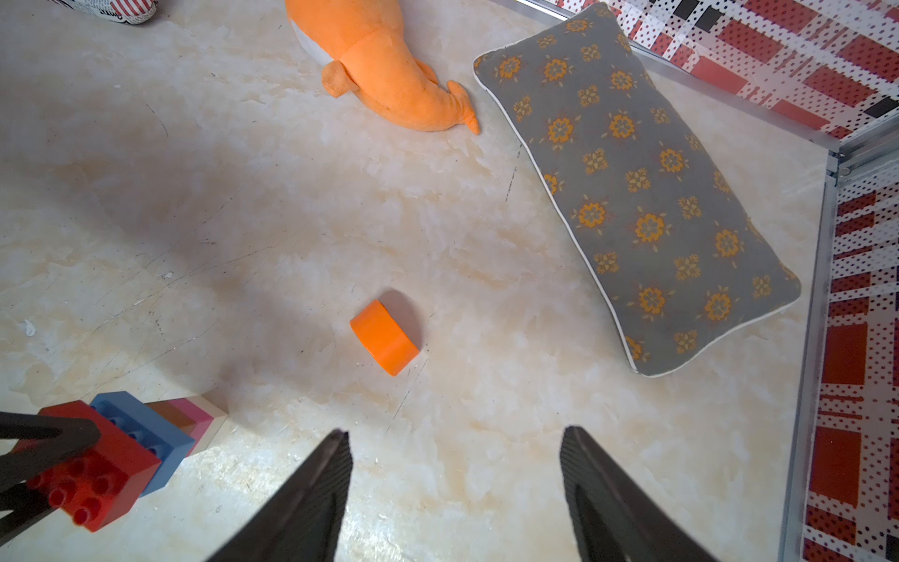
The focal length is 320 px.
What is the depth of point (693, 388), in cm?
31.1
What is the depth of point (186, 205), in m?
0.322
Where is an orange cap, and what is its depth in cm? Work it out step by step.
Pixel: (382, 336)
Opposite edges: (362, 311), (405, 366)
Size in pixels = sqrt((405 - 362)^2 + (366 - 311)^2) = 70 px
Real size ≈ 6.0 cm
Depth = focal length * real size / size in pixels = 320 * 6.0 / 70 = 27.4 cm
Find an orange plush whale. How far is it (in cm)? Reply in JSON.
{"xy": [348, 32], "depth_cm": 30.0}
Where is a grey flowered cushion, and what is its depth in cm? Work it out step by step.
Pixel: (691, 276)
Opposite edges: (555, 26), (721, 336)
Size in pixels = sqrt((721 - 555)^2 + (336 - 26)^2) = 352 px
Real size ≈ 34.1 cm
Depth = focal length * real size / size in pixels = 320 * 34.1 / 352 = 31.0 cm
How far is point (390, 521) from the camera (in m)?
0.268
